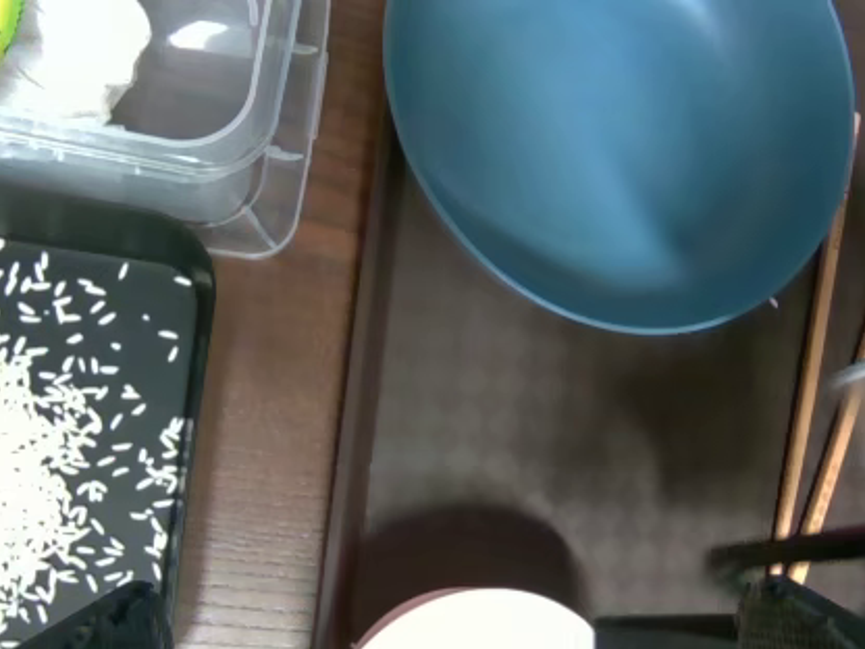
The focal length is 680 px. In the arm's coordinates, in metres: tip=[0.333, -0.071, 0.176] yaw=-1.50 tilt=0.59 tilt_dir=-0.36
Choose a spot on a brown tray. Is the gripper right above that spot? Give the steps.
Brown tray: pixel (562, 446)
Going straight down, the gripper lands at: (324, 493)
Error right in the picture ~ 0.102 m
Error up in the picture ~ 0.019 m
Picture right, in the arm's axes = (cos(yaw), sin(yaw)) = (cos(-1.50), sin(-1.50)) = (0.071, -0.997)
Picture up, in the arm's axes = (-sin(yaw), cos(yaw)) = (0.997, 0.071)
Move = error right * picture right + error up * picture up = 0.102 * (0.071, -0.997) + 0.019 * (0.997, 0.071) = (0.026, -0.100) m
Target = tip + move = (0.333, -0.071) + (0.026, -0.100) = (0.359, -0.171) m
Length of the move = sqrt(0.026**2 + (-0.100)**2) = 0.103 m
Lined up (within 0.02 m)? 0.103 >= 0.02, so no
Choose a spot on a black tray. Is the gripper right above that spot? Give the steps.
Black tray: pixel (92, 236)
Going straight down, the gripper lands at: (324, 493)
Error right in the picture ~ -0.088 m
Error up in the picture ~ 0.095 m
Picture right, in the arm's axes = (cos(yaw), sin(yaw)) = (cos(-1.50), sin(-1.50)) = (0.071, -0.997)
Picture up, in the arm's axes = (-sin(yaw), cos(yaw)) = (0.997, 0.071)
Move = error right * picture right + error up * picture up = -0.088 * (0.071, -0.997) + 0.095 * (0.997, 0.071) = (0.088, 0.094) m
Target = tip + move = (0.333, -0.071) + (0.088, 0.094) = (0.421, 0.023) m
Length of the move = sqrt(0.088**2 + 0.094**2) = 0.129 m
Lined up (within 0.02 m)? 0.129 >= 0.02, so no
